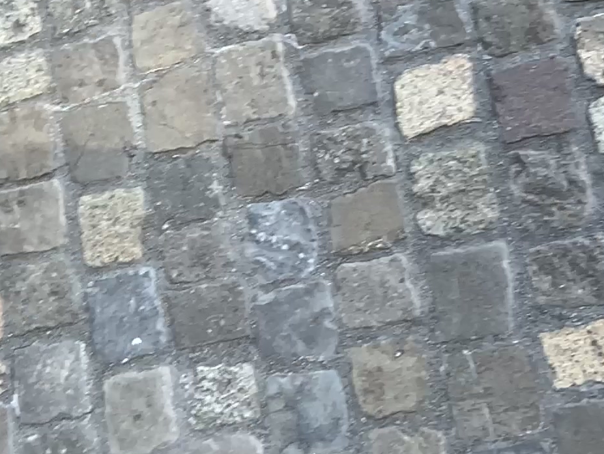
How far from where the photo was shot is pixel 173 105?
1312mm

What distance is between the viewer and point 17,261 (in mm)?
1337

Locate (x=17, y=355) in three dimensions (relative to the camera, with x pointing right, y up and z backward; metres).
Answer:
(-0.36, -0.16, -1.31)

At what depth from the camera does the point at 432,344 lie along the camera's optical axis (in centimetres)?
119

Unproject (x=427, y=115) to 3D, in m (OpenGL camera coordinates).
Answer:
(0.15, 0.13, -1.23)

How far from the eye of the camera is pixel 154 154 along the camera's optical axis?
1308 mm

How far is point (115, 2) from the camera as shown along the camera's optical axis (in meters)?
1.36

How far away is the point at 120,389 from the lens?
1271 millimetres

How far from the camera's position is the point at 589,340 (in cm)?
114

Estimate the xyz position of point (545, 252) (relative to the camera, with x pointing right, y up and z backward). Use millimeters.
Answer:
(274, -28, -1169)

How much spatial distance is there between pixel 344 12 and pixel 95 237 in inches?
16.4

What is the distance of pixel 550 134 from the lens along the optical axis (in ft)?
3.90

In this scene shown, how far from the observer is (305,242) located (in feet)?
4.06

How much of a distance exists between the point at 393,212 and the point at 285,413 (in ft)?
0.88
